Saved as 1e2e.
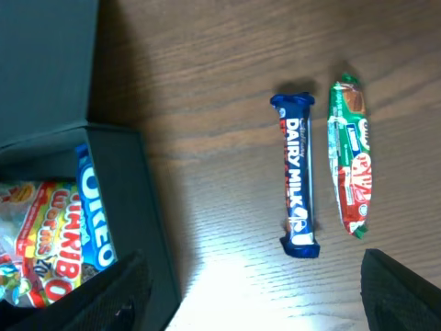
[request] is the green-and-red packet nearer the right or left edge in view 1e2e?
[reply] Right
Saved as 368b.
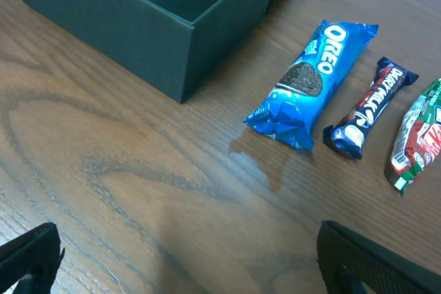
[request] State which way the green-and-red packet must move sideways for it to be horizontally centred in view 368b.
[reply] Left
